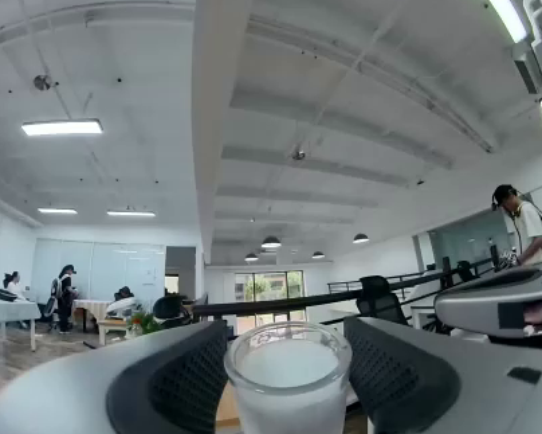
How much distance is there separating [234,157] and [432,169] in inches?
218.03

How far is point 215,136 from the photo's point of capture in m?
1.404

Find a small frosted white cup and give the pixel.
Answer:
(289, 410)

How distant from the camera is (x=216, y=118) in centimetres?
125.3

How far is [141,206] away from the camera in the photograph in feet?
19.768

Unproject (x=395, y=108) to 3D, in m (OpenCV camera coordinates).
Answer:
(2.084, -1.887, 2.880)

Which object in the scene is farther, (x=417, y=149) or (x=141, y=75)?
(x=417, y=149)

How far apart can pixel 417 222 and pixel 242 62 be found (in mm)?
6448

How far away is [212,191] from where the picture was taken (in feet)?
7.390

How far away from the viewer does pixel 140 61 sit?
2.013 meters

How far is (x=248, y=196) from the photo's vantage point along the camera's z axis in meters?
5.597

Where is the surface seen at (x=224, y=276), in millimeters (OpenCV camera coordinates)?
(-1854, 2334, 7797)

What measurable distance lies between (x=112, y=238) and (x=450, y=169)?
32.346ft

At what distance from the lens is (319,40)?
1.798 meters

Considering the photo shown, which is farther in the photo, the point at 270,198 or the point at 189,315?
the point at 270,198

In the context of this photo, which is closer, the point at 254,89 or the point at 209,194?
the point at 209,194

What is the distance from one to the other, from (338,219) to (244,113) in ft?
19.623

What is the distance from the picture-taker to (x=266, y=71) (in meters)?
2.412
